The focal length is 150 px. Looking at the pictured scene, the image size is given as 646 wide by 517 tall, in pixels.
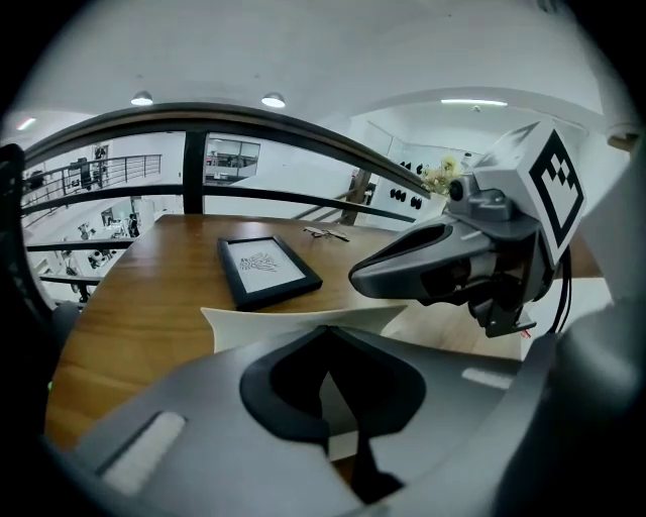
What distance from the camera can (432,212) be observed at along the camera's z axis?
411 mm

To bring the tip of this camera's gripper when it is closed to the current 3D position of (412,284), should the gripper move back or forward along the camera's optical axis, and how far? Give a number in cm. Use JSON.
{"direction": "back", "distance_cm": 2.0}

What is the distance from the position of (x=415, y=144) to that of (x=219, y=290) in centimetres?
466.0

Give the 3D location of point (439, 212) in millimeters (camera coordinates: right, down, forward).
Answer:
(359, -134, 402)

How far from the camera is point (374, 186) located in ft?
12.517

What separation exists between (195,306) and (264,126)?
0.443 metres

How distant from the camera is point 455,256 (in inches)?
2.84

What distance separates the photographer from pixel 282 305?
16.9 cm

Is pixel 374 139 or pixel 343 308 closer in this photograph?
pixel 343 308

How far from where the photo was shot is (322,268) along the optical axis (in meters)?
0.256

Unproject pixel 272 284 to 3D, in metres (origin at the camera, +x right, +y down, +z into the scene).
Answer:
(-0.064, 0.035, 0.177)

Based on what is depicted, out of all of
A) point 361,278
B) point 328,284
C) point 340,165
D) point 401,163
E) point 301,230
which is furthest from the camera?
point 401,163

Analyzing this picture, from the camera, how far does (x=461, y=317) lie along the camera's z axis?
0.218m

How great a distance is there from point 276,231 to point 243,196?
20.4 centimetres

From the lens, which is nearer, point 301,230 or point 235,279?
point 235,279

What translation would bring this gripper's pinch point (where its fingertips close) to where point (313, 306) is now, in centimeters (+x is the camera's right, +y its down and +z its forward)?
(-2.2, 0.8, 6.9)

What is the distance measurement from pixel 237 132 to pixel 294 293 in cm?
43.9

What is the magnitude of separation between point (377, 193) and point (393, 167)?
3692mm

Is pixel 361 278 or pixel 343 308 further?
pixel 343 308

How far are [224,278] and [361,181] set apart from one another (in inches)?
92.57

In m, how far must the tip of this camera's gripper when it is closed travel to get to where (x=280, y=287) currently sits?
0.090

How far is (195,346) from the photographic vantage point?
9.7cm

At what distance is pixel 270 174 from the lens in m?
1.740

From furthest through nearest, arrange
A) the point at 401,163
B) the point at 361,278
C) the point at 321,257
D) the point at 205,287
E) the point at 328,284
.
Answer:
the point at 401,163 > the point at 321,257 > the point at 328,284 > the point at 205,287 > the point at 361,278

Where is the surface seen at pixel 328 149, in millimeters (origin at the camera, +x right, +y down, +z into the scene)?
(12, -341, 434)

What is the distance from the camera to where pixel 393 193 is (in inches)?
149.28

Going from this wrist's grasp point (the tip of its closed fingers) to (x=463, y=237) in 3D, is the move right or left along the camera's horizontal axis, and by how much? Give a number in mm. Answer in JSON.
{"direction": "right", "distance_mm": 84}
